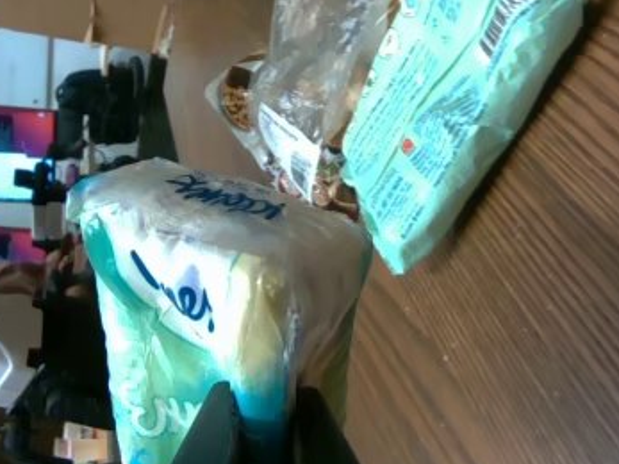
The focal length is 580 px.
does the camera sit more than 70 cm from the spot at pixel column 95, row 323 no
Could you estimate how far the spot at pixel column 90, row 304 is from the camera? about 42.8 cm
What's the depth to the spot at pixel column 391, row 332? about 27.7 cm
